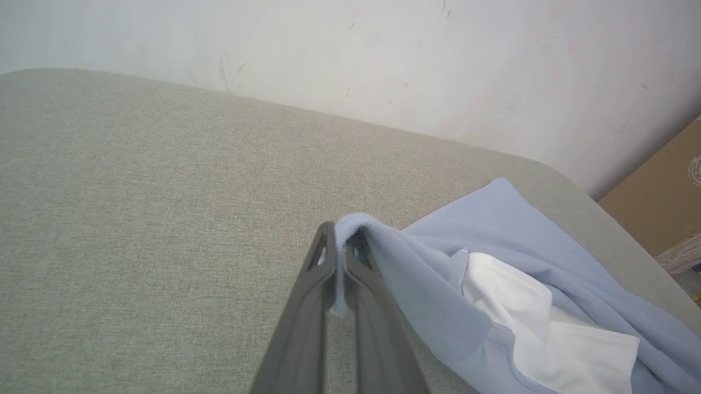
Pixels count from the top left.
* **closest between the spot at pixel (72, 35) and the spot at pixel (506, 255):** The spot at pixel (506, 255).
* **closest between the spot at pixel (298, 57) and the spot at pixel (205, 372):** The spot at pixel (205, 372).
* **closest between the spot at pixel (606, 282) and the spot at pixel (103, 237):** The spot at pixel (103, 237).
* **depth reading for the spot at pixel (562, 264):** 12.3 inches.
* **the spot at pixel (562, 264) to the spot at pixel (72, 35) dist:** 33.3 inches.
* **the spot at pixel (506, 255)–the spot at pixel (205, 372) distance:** 11.3 inches.
